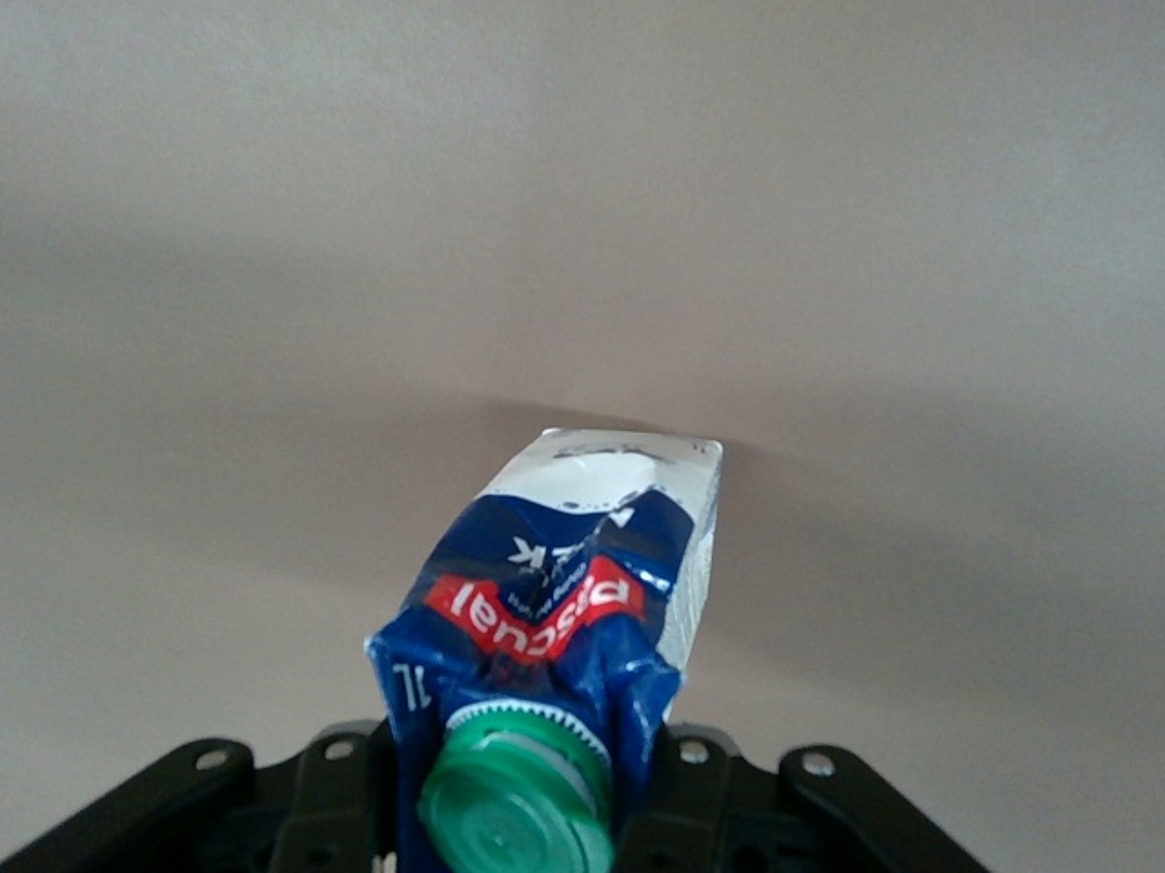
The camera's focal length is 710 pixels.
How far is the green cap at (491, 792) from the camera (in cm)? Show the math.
Actual span ≈ 2.9 cm
Opposite edges: (423, 792), (607, 792)
Span in pixels = 607 - 423 = 184 px
Depth = focal length × actual span / span in pixels = 710 × 2.9 / 184 = 11.2 cm
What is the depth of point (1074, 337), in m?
0.286
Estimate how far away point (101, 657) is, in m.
0.392
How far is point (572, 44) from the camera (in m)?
0.274
